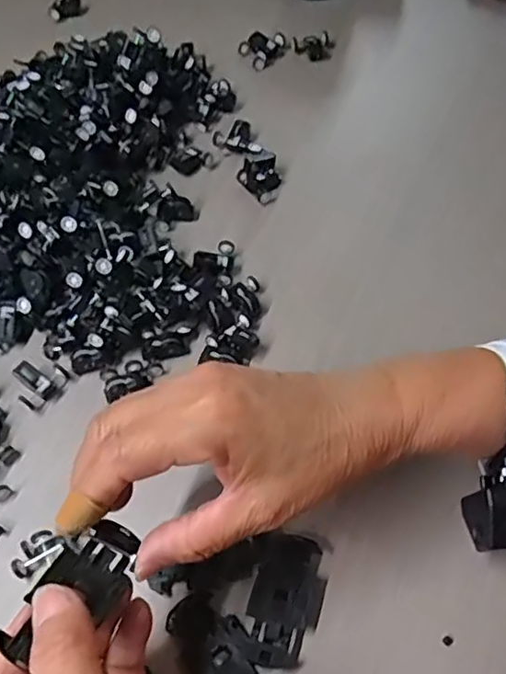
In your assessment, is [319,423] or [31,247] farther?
[31,247]

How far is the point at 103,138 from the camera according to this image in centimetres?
46.7

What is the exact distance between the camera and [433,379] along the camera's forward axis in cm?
26.9

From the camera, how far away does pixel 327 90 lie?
1.888ft

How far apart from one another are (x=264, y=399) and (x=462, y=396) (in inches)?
3.58

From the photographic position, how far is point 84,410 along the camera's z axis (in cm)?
37.3

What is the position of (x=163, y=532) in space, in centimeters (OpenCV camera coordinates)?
(-3.7, 8.1, 24.4)

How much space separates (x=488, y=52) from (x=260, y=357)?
0.397 meters

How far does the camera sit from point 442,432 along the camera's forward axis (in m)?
0.257

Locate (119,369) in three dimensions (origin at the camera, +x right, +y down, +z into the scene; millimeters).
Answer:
(-80, 23, 381)

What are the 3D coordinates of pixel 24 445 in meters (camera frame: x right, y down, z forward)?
(-0.133, 0.066, 0.365)

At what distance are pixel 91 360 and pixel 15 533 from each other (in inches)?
4.33

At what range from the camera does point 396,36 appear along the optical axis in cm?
60.3

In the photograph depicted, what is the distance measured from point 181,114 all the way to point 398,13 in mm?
244

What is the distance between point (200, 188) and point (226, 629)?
0.324 m

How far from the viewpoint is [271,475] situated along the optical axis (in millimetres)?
240

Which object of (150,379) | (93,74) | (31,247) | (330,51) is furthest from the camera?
(330,51)

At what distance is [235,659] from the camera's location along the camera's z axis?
10.85 inches

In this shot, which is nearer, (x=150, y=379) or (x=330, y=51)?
(x=150, y=379)

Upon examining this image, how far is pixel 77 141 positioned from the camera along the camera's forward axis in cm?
46.1

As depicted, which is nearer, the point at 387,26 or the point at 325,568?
the point at 325,568

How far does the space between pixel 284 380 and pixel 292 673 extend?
0.144 meters

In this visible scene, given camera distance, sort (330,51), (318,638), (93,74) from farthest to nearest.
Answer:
(330,51) > (93,74) > (318,638)
